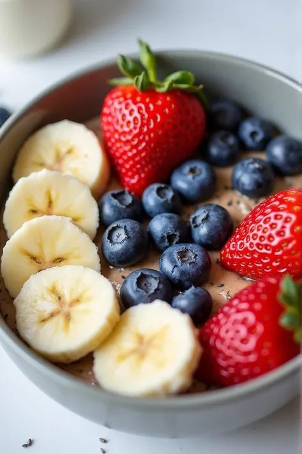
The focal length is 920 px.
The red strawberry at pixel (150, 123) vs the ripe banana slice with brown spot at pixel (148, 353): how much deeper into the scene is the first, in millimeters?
40
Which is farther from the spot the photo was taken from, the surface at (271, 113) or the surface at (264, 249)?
surface at (271, 113)
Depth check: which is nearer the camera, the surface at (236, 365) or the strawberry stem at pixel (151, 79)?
surface at (236, 365)
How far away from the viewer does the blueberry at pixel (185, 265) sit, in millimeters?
275
